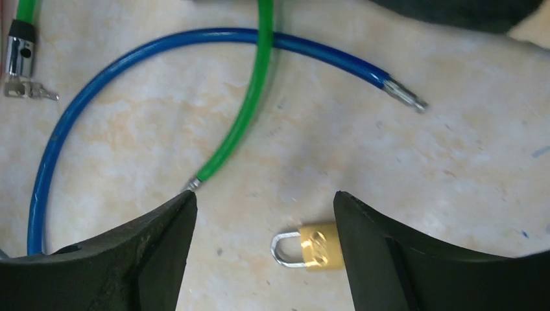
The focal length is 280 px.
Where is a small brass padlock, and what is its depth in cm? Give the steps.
Position in the image: (312, 247)
Edge pixels: (306, 225), (308, 269)
Apparent size = √((308 - 306)² + (269 - 225)²) = 44 px
Physical size ≈ 3.5 cm
Depth = focal length · physical size / apparent size = 280 · 3.5 / 44 = 22.3 cm
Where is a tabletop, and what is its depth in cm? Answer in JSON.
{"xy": [453, 161], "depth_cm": 20.0}
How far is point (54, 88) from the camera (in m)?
0.31
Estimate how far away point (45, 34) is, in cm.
30.6
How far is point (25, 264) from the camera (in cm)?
4.4
